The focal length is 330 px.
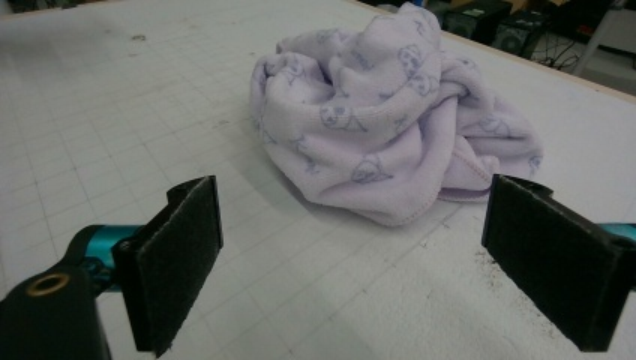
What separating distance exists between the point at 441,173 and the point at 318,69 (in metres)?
0.12

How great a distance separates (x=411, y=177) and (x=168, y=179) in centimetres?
16.2

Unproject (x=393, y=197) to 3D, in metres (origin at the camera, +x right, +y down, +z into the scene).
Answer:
(0.043, 0.010, 0.186)

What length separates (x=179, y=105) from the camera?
0.29 m

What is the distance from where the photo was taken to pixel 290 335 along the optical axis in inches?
5.97

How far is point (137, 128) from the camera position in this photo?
0.27 metres

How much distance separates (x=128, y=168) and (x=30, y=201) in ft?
0.19

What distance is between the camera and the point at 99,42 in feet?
1.30

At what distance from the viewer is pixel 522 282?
0.08 m

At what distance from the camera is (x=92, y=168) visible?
232 mm

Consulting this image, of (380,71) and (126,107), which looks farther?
(126,107)

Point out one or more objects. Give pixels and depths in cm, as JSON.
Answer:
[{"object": "towel", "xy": [375, 113], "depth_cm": 17.6}]

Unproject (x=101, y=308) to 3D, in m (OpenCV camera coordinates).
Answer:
(-0.106, 0.063, 0.158)

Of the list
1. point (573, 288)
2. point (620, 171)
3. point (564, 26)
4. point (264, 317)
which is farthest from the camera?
point (564, 26)

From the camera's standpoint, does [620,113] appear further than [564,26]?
No

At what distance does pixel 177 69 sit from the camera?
348 mm

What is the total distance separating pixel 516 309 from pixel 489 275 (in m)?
0.02

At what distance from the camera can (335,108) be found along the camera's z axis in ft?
0.58
